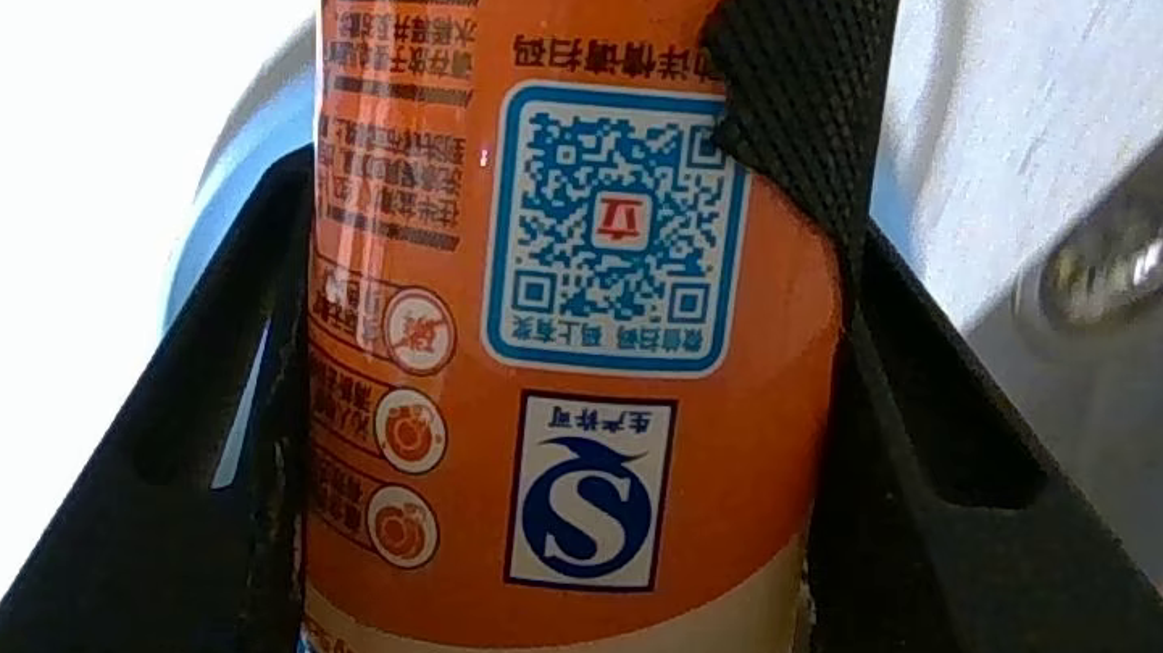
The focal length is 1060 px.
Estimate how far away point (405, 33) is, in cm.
9.0
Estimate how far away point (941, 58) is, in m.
0.269
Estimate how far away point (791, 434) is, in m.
0.095
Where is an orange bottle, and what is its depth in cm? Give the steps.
Position in the image: (579, 284)
Edges: (318, 148), (796, 210)
Apparent size = √((796 − 318)² + (210 − 148)²) = 482 px
Physical size ≈ 4.3 cm
Distance = focal length × physical size ÷ apparent size = 1060 × 4.3 ÷ 482 = 9.5 cm
